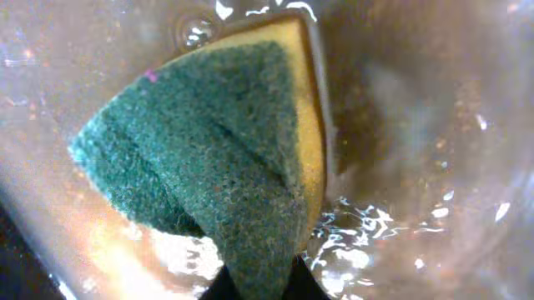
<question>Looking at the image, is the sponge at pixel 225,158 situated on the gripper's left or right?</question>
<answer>Left</answer>
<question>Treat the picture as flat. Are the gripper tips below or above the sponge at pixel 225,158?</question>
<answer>Below</answer>
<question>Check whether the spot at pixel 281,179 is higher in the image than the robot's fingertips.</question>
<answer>Yes</answer>
